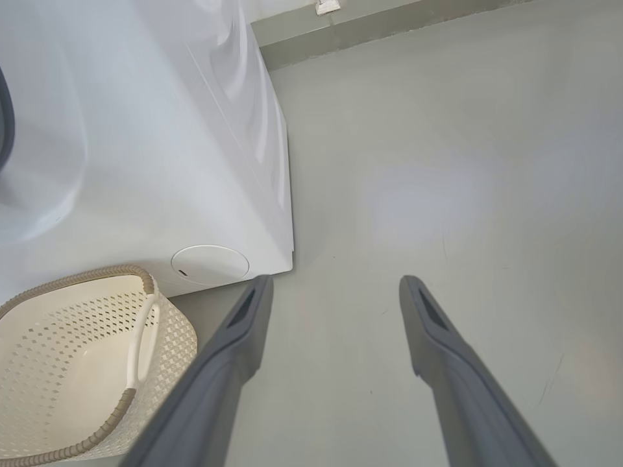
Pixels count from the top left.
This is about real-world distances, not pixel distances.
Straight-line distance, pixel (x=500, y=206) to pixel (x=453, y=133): 20.1 centimeters.
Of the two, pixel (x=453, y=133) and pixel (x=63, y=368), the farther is pixel (x=453, y=133).
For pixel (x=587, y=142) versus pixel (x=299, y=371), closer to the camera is pixel (x=299, y=371).
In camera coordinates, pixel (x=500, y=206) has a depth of 49.2 centimeters.
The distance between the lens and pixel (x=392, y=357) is 40.6 centimeters.
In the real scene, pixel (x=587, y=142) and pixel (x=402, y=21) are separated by 60.6 centimeters, point to point.
